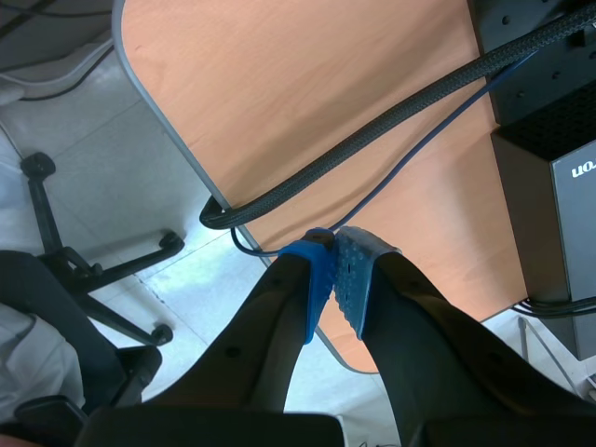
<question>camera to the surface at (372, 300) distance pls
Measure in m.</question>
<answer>About 0.105 m.</answer>
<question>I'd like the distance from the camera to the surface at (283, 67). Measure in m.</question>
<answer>About 0.279 m.</answer>
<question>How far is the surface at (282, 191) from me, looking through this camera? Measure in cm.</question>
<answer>About 30.0 cm.</answer>
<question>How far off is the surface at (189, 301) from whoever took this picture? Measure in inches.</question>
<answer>About 53.8 in.</answer>
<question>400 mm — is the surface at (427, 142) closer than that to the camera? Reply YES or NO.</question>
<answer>YES.</answer>
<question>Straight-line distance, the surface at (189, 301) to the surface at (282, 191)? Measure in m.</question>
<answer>About 1.178 m.</answer>
